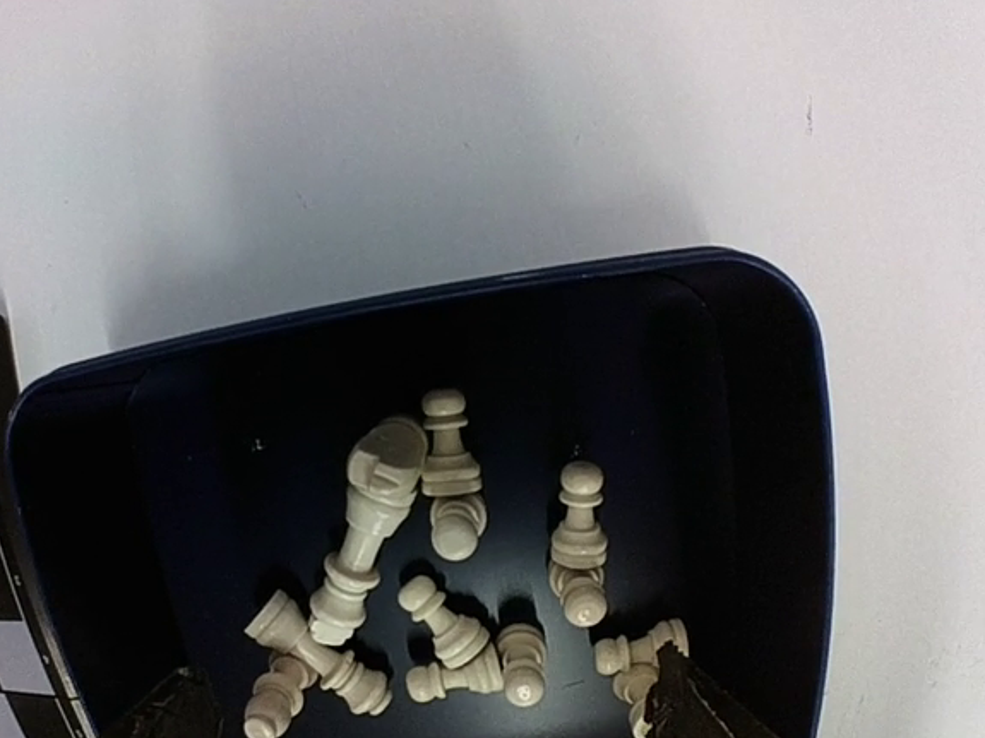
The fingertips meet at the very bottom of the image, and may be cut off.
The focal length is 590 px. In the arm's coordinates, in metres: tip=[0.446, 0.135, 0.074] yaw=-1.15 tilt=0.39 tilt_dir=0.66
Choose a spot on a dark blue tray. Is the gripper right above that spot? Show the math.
Dark blue tray: at (177, 466)
Going straight down, the gripper lands at: (454, 561)
Offset right in the image ≈ -0.085 m
Offset up in the image ≈ 0.027 m
Image right, in the arm's axes = (cos(yaw), sin(yaw)) = (cos(-1.15), sin(-1.15)) = (0.408, -0.913)
Image up, in the arm's axes = (-sin(yaw), cos(yaw)) = (0.913, 0.408)
Move = offset right · image right + offset up · image up = -0.085 · (0.408, -0.913) + 0.027 · (0.913, 0.408) = (-0.010, 0.089) m
Goal = tip + move = (0.446, 0.135) + (-0.010, 0.089) = (0.436, 0.224) m
Length of the move = √((-0.010)² + 0.089²) = 0.090 m
Lined up (within 0.02 m)? 0.090 ≥ 0.02, so no
